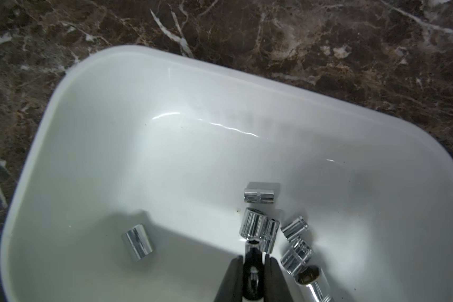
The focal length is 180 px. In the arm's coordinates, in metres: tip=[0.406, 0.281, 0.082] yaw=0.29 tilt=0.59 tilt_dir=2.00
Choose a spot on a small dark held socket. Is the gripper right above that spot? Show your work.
Small dark held socket: pixel (252, 247)
Going straight down, the gripper lands at: (252, 263)
Error right in the image ≈ -0.001 m
Error up in the image ≈ 0.008 m
Image right, in the arm's axes = (cos(yaw), sin(yaw)) = (cos(0.29), sin(0.29)) = (0.958, 0.286)
Image up, in the arm's axes = (-sin(yaw), cos(yaw)) = (-0.286, 0.958)
Move = error right × image right + error up × image up = -0.001 × (0.958, 0.286) + 0.008 × (-0.286, 0.958) = (-0.003, 0.007) m
Goal = tip + move = (0.406, 0.281) + (-0.003, 0.007) = (0.403, 0.288) m
Distance to move = √((-0.003)² + 0.007²) = 0.008 m
Lined up (within 0.02 m)? 0.008 < 0.02, so yes
